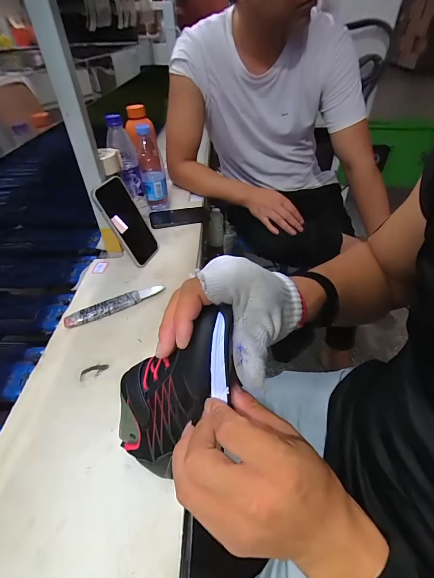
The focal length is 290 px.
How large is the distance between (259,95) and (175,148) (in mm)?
254

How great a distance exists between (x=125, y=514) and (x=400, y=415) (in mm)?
293

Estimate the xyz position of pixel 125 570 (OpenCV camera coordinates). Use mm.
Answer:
(-81, 249, 259)

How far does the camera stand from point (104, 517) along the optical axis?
288mm

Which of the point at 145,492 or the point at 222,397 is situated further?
the point at 145,492

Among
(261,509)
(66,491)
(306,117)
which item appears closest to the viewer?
(261,509)

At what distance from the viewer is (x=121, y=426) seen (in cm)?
30.9

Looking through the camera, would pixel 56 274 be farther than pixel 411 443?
Yes

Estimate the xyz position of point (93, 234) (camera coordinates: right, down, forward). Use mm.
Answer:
(-335, -147, 793)

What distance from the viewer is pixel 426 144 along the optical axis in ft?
5.578

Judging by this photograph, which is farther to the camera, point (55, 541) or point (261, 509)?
point (55, 541)

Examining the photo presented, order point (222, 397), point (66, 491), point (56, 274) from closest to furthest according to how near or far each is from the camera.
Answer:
point (222, 397)
point (66, 491)
point (56, 274)

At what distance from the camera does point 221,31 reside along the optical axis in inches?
26.84

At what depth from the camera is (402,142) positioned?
1670mm

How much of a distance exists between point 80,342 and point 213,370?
0.292 metres

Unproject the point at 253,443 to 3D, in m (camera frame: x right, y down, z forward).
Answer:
(0.024, 0.099, 0.188)

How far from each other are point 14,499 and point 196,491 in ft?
0.770

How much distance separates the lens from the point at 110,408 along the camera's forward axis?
1.203 feet

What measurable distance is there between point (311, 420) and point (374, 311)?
189 millimetres

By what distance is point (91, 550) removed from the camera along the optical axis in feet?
0.886

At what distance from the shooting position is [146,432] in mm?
281

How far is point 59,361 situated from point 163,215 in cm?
43.2

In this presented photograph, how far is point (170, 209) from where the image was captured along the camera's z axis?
0.736 meters
